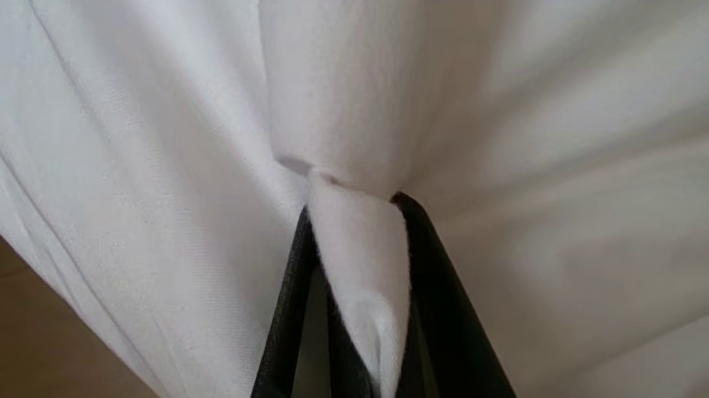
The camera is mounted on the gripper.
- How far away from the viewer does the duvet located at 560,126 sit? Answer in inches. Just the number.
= 6.4
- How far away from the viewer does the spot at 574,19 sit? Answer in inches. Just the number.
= 6.1
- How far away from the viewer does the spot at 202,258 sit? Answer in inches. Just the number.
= 5.7
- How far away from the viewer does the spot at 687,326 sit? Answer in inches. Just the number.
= 6.6
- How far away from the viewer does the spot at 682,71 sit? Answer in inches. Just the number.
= 6.3
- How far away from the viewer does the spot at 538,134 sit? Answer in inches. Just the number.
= 6.4
